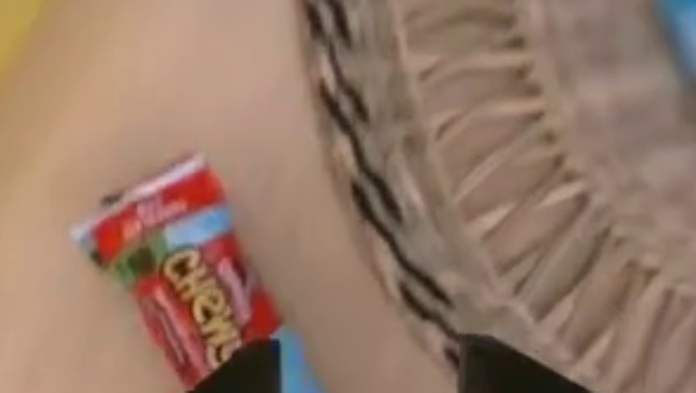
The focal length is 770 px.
[INFO] lens-to-spot at (458, 256) distance: 0.225 meters
[INFO] depth reading for the spot at (406, 235): 0.222 meters
[INFO] estimated depth of the spot at (545, 162): 0.234 meters
